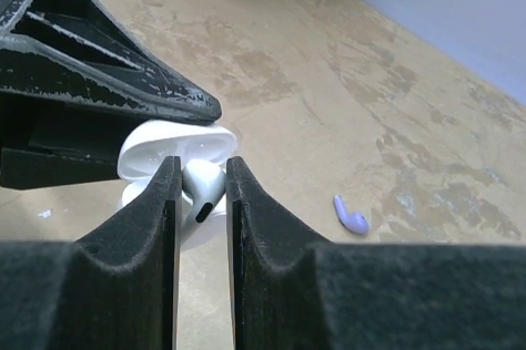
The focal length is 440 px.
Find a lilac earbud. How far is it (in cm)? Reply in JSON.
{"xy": [354, 222], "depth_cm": 30.5}
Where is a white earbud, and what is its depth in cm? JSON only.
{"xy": [204, 177], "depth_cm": 14.2}
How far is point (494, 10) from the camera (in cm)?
48.7
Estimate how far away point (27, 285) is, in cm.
3.3
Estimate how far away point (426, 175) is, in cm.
36.3
